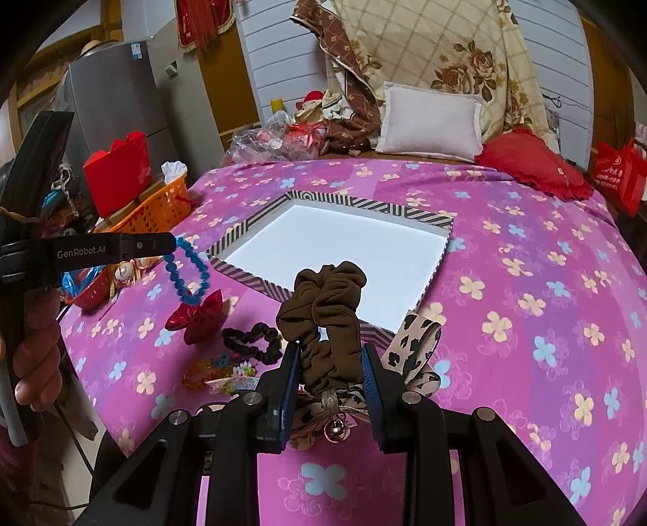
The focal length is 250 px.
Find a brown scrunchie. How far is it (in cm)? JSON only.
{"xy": [324, 298], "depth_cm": 12.9}
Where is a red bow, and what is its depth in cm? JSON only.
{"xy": [201, 320], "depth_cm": 29.2}
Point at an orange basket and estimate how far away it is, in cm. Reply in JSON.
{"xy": [167, 207], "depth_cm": 55.0}
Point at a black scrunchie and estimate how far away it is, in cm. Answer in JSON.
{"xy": [237, 340], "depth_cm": 27.3}
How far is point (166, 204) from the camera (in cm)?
54.4
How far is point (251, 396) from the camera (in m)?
0.077
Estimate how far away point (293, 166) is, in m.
0.754
